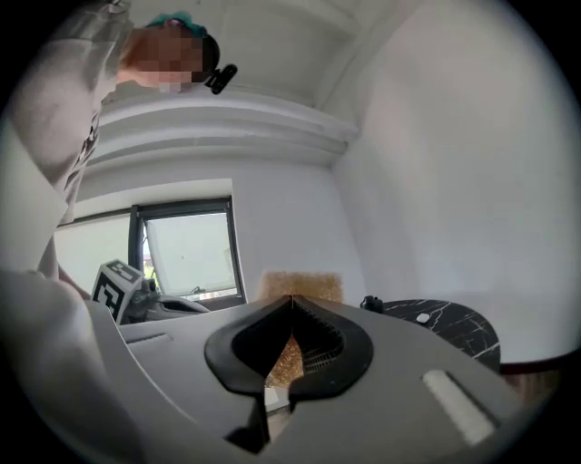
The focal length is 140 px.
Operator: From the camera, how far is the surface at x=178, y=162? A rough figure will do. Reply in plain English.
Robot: The camera sees the surface at x=178, y=162 at a depth of 80 centimeters.
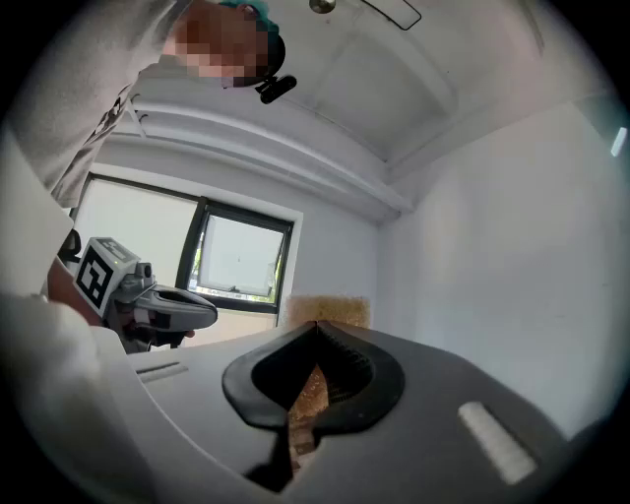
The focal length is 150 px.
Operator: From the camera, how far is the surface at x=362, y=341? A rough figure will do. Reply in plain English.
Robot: The camera sees the surface at x=362, y=341 at a depth of 7 centimeters.
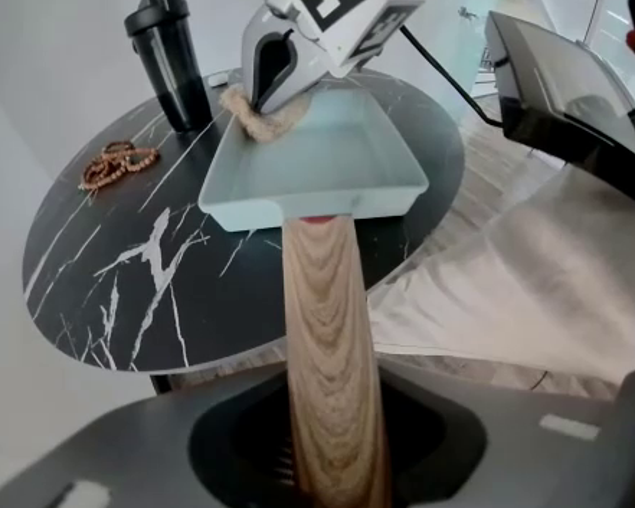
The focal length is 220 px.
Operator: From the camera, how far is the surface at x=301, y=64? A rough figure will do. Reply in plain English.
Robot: The camera sees the surface at x=301, y=64 at a depth of 16 centimeters.
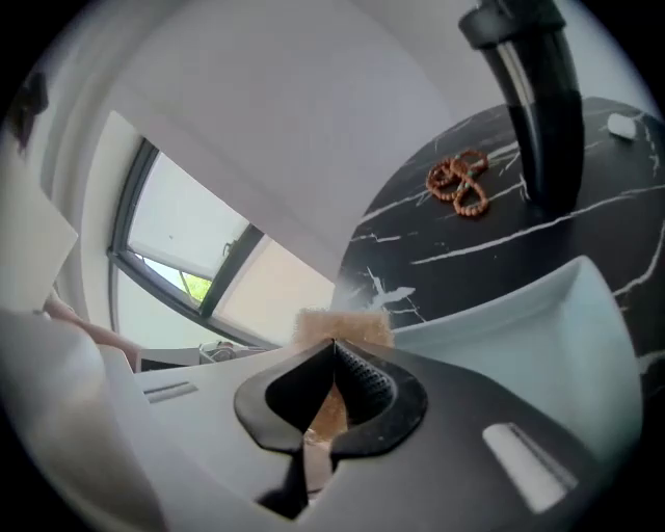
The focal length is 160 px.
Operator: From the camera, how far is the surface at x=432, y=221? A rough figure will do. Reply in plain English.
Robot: The camera sees the surface at x=432, y=221 at a depth of 20 centimeters.
